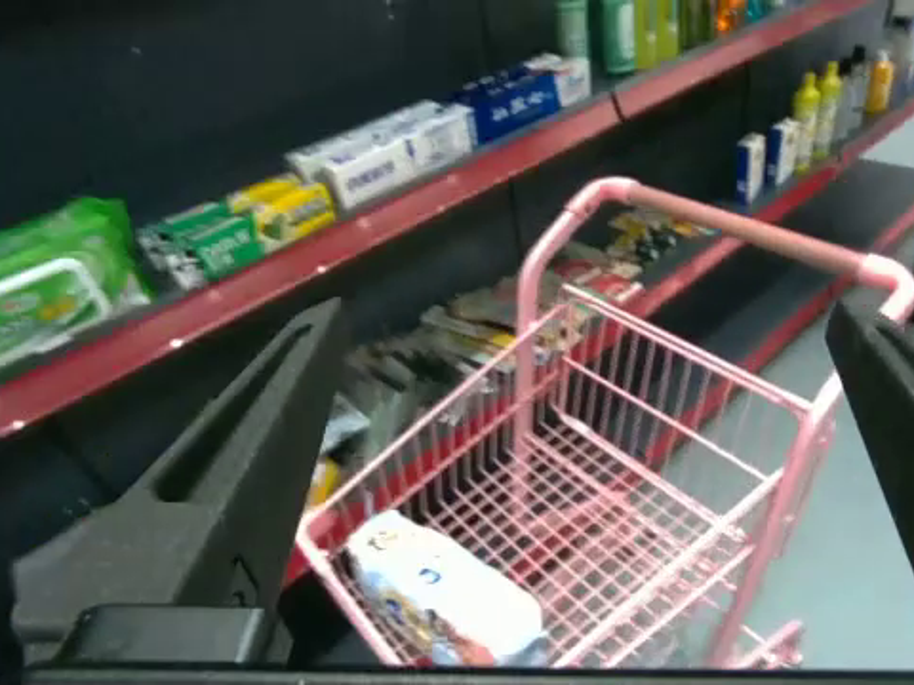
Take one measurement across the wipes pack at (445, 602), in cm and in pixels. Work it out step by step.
Physical size ≈ 10.9 cm
Edge pixels: (416, 645), (477, 558)
Apparent size = √((477 − 416)² + (645 − 558)²) = 106 px
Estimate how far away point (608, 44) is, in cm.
100.0
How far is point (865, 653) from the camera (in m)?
1.14
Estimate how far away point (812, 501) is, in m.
1.36
